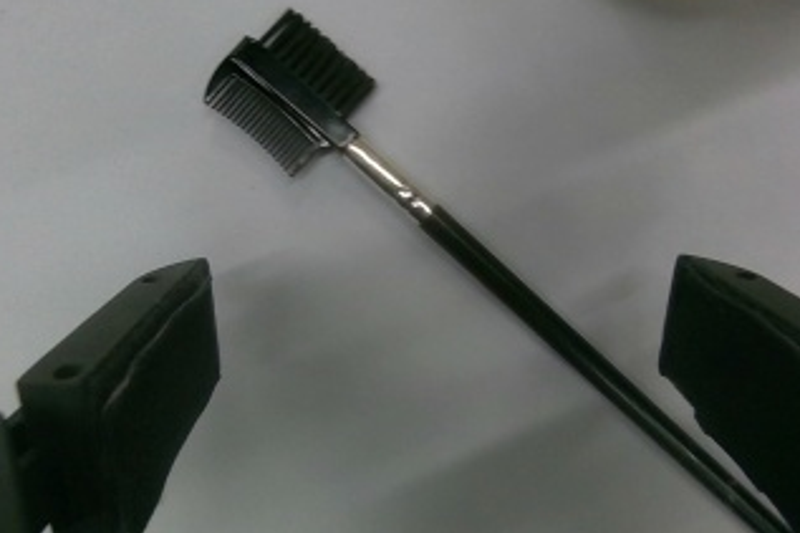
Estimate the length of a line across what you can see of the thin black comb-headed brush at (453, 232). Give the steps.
Real size: about 13.2 cm
Endpoints: (239, 46), (716, 460)
Size in the image = sqrt((716 - 239)^2 + (460 - 46)^2) = 632 px
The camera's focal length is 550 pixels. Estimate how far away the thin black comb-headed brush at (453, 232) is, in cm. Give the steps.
Depth = focal length * real size / size in the image = 550 * 13.2 / 632 = 11.5 cm
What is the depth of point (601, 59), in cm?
11.2
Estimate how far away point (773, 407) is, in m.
0.07
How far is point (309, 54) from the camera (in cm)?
10.9
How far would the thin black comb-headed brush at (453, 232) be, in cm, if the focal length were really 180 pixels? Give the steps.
Depth = focal length * real size / size in the image = 180 * 13.2 / 632 = 3.8 cm
